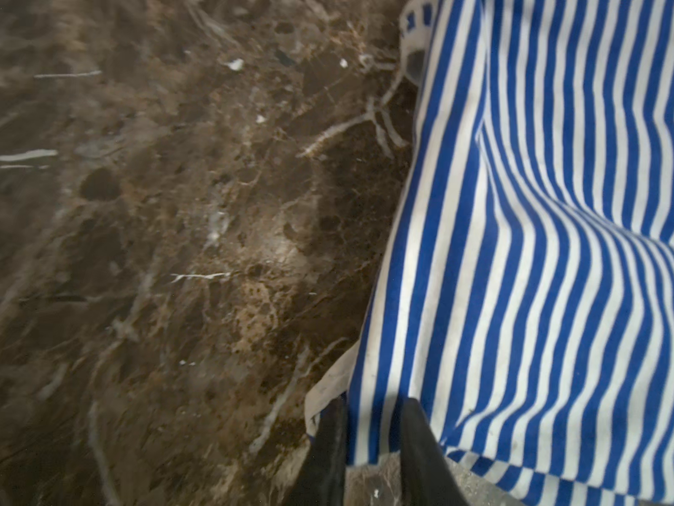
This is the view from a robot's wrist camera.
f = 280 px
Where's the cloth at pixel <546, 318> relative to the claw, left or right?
right
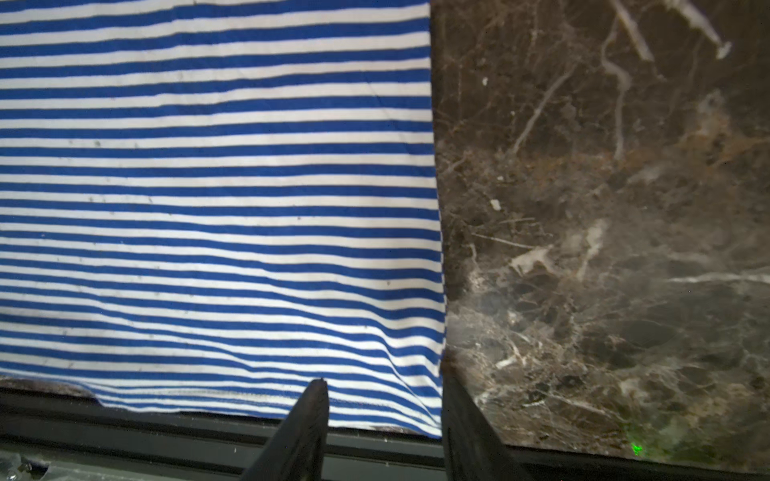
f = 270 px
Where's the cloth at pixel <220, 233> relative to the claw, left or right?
left
